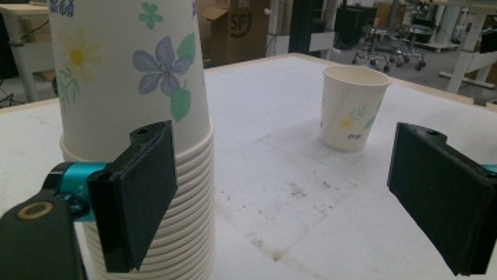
What's the length of the vector from the cup seen at (351, 126) to the cardboard box seen at (238, 22)? Round it.
Answer:
approximately 2.4 m
Before the grasp: does the cup seen at (351, 126) fit within a 0.03 m grip aperture? True or false?
Answer:
false
For my depth test, please say which of the cardboard box seen at (238, 22) and the cup seen at (351, 126) is the farther object.
Answer:
the cardboard box
